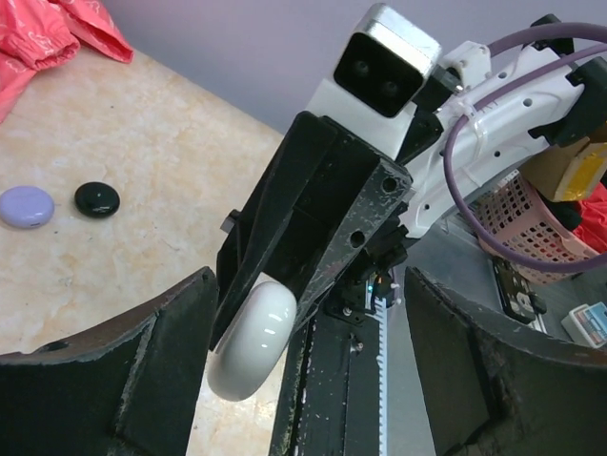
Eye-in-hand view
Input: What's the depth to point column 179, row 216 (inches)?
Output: 20.2 in
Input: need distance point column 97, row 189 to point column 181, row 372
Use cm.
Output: 41.0 cm
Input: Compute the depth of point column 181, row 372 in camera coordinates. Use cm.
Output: 10.8 cm
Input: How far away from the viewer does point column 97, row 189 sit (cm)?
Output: 44.8 cm
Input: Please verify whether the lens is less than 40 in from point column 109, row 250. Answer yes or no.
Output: Yes
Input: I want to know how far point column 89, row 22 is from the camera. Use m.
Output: 0.555 m
